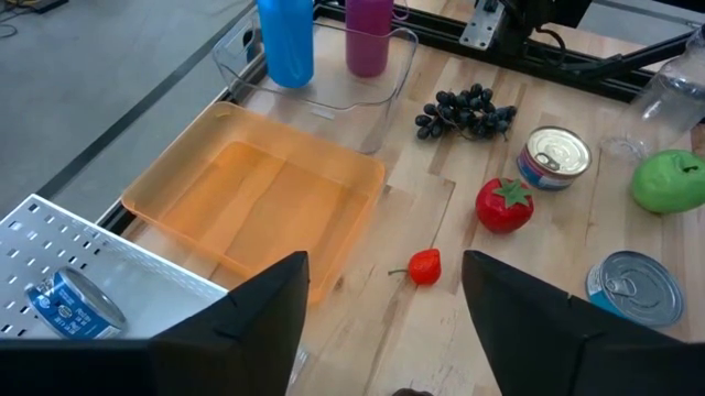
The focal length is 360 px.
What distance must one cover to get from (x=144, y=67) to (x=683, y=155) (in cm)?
230.5

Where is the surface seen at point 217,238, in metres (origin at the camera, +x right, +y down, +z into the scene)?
(-0.172, 0.046, 0.443)

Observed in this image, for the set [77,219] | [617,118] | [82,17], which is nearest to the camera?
[77,219]

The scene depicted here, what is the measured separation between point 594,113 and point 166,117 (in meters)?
1.793

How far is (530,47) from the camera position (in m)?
0.635

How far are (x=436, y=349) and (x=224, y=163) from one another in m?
0.368

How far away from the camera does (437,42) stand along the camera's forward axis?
65.2 cm

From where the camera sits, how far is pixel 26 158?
1622 mm

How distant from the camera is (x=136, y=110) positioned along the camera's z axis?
1.792 m

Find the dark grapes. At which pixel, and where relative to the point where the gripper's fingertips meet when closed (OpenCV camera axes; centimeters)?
(465, 110), offset (15.1, -15.2, 41.2)

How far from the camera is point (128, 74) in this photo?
6.362 ft

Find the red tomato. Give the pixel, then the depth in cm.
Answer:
[503,206], 40.9 cm

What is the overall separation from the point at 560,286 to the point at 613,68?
0.383 m

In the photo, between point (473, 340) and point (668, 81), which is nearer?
point (473, 340)

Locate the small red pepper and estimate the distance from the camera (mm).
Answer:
(421, 267), 396 mm

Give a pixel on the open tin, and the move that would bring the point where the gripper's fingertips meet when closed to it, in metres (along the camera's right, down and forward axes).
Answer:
[553,156], offset (0.253, -0.078, 0.362)

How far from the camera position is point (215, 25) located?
7.140 feet

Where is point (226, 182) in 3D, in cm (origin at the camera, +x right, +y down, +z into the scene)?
(-17.7, -2.6, 48.7)

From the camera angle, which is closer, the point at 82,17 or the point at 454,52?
the point at 454,52

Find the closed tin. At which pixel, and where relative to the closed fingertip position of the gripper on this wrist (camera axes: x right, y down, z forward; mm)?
[633,287], offset (295, 76, 277)

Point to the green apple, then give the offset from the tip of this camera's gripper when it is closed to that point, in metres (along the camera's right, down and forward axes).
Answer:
(669, 182), offset (0.373, -0.042, 0.321)

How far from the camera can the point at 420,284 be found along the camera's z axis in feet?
1.365

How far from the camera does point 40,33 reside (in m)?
2.124
